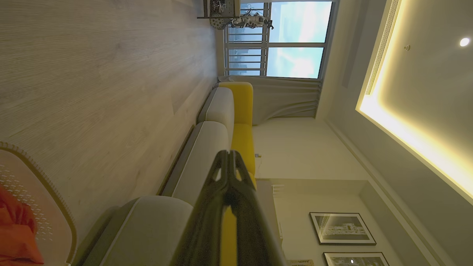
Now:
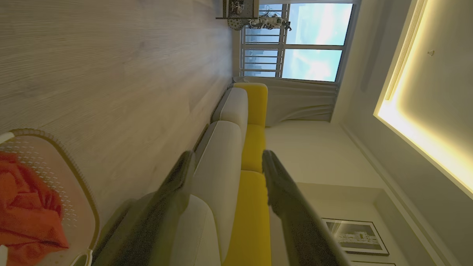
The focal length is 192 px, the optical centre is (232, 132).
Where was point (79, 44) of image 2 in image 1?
[48, 48]
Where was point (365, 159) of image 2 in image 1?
[350, 152]
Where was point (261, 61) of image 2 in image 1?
[246, 59]
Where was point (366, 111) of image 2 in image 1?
[348, 106]
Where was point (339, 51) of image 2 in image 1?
[320, 49]
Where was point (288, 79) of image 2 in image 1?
[273, 77]
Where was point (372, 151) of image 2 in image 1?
[356, 144]
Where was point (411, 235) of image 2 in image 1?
[395, 223]
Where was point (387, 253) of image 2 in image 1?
[374, 243]
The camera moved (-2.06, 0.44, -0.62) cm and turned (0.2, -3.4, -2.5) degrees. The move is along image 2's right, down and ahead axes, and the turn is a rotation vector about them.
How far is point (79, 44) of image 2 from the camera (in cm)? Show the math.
Same point in image 1: (48, 48)
Lens distortion: too large to triangulate
Estimated depth: about 50.6 cm
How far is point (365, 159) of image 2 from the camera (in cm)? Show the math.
Same point in image 1: (350, 152)
Lens distortion: small
Without the rotation = (350, 152) rotated by (-0.2, 3.4, 2.5) degrees = (365, 159)
Disparity in x = 365 - 365 = 0 px, too small to triangulate
Estimated depth: about 297.5 cm
